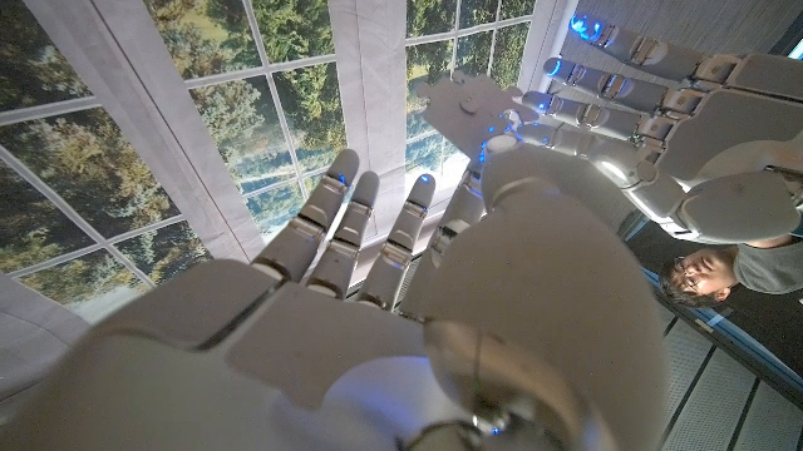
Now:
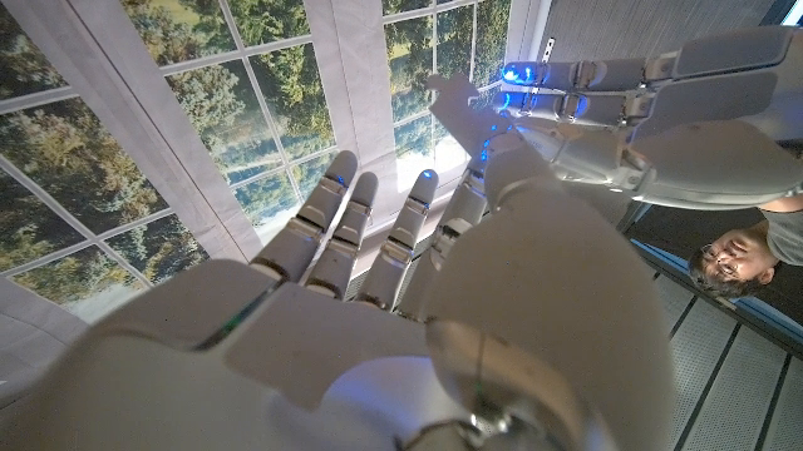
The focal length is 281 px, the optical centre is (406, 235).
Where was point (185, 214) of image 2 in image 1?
[195, 221]
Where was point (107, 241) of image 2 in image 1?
[116, 244]
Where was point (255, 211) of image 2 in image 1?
[264, 219]
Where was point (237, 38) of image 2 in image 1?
[263, 55]
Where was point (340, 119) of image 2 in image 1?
[355, 135]
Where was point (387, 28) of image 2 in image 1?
[408, 50]
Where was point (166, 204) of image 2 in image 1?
[177, 211]
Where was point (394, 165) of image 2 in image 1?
[403, 179]
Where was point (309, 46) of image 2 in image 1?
[332, 65]
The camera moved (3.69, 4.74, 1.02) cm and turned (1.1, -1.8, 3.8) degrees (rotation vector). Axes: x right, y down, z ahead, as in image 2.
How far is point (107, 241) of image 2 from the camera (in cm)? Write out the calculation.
In image 1: (116, 244)
Lens distortion: small
Corrected for the turn = (116, 244) rotated by (-1.1, 1.8, -3.8) degrees = (135, 267)
Disparity in x = 135 − 107 = 28 px
Pixels from centre = 135 − 406 = -271 px
Depth = (focal length × move right − pixels from centre × move ahead) / disparity = (281 × 3.69 − (-271) × 1.02) / 28 = (1036.89 − (-276.42)) / 28 = 1313.31 / 28 = 46.9 cm
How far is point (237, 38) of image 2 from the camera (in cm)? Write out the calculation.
In image 1: (263, 55)
Lens distortion: small, but non-square pixels can throw off triangulation
Depth by eye ≈ 42.7 cm
